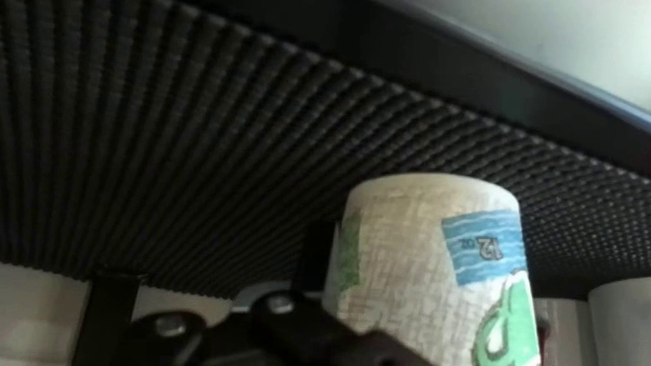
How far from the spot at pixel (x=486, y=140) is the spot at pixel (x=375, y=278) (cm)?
5.0
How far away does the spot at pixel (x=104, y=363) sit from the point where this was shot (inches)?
14.3
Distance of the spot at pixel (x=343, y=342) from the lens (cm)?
9.7
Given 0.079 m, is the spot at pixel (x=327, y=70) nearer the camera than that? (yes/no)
No.
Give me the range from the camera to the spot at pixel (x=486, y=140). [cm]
15.9
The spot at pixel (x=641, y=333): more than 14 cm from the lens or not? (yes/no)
Yes.
